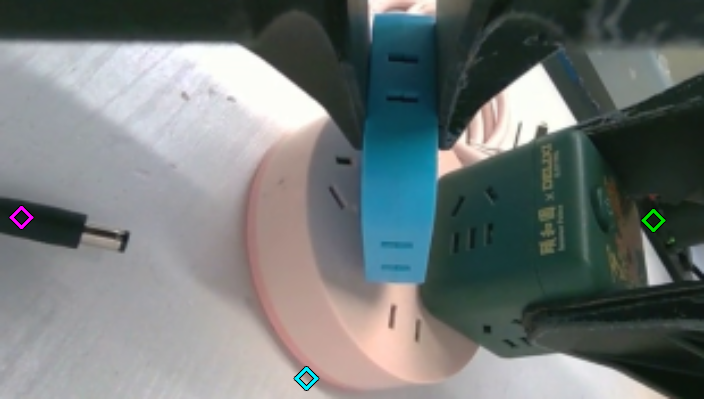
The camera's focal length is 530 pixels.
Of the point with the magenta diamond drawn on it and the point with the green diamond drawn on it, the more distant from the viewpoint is the point with the green diamond drawn on it.
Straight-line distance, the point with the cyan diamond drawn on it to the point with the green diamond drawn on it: 46.5 centimetres.
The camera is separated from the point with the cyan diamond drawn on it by 16.8 centimetres.
